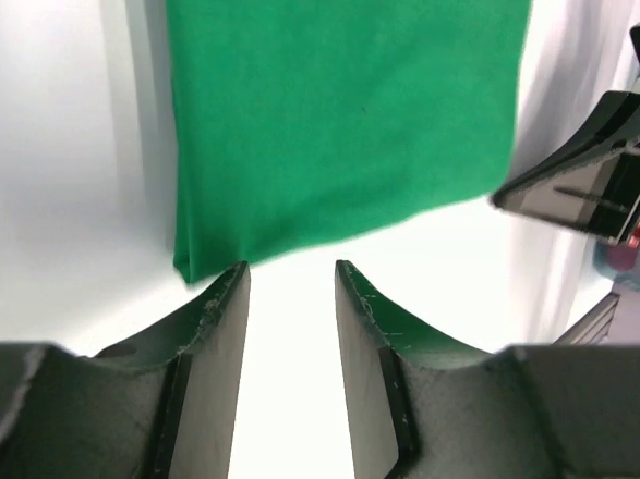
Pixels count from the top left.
Measured left/right from the fingertips, the green cloth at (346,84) sits 0.023 m to the right.
Moving straight along its axis, the tool tip reaches the level of the green cloth after 0.067 m.
